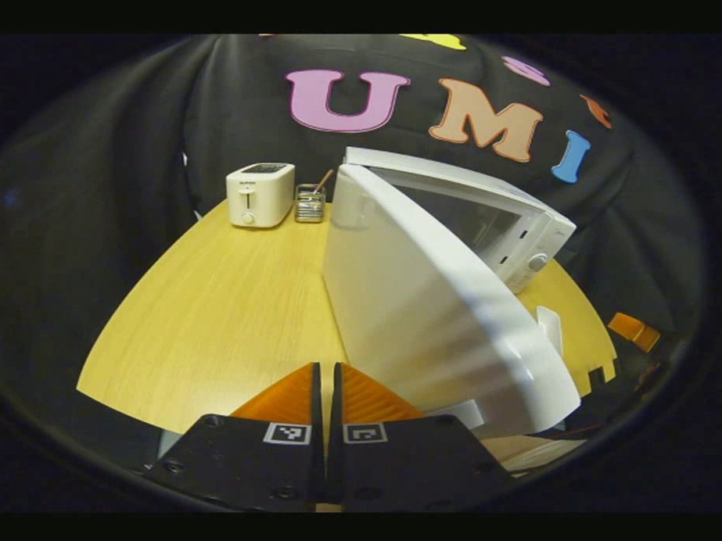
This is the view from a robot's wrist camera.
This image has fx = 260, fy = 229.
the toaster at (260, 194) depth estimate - 48.6 centimetres.
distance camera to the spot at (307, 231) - 59.0 centimetres.
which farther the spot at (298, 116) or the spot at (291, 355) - The spot at (298, 116).
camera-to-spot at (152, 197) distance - 49.6 centimetres.
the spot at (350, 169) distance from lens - 25.9 centimetres.
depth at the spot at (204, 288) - 36.5 centimetres.
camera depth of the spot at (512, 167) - 63.2 centimetres.
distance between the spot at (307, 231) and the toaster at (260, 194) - 15.8 centimetres.
